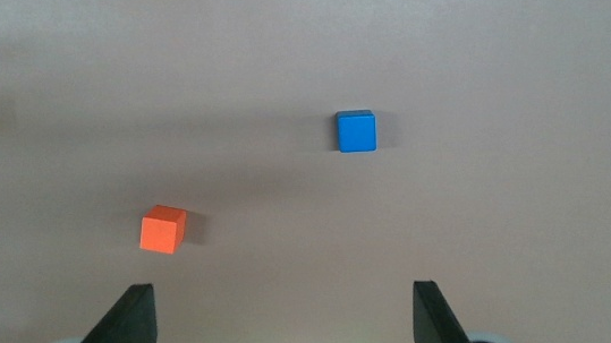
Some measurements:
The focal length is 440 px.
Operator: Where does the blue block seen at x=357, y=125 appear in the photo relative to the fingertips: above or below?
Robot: above
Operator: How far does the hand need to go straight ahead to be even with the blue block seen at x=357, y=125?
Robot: 42.8 cm
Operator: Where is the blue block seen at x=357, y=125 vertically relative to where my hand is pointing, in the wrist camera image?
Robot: 1.7 cm up
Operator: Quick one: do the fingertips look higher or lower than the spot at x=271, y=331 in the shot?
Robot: higher
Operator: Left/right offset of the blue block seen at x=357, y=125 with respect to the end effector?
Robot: 7.4 cm to the right
